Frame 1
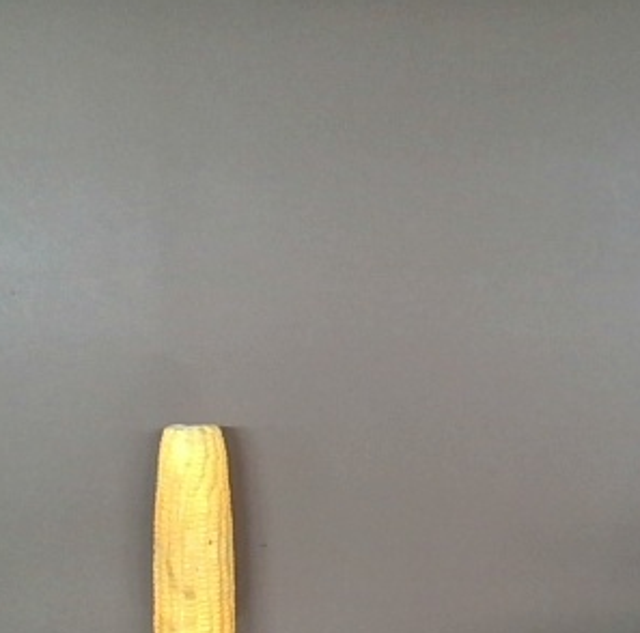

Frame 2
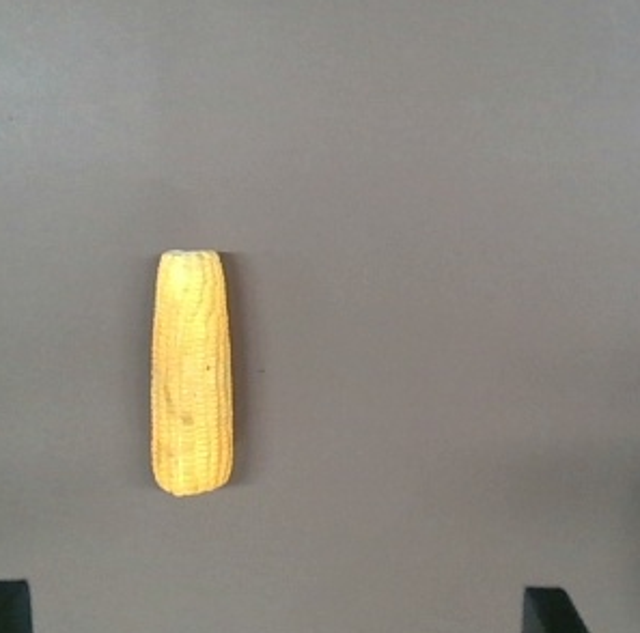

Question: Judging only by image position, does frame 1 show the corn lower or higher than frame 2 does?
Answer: lower

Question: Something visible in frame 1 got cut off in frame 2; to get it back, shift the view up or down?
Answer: up

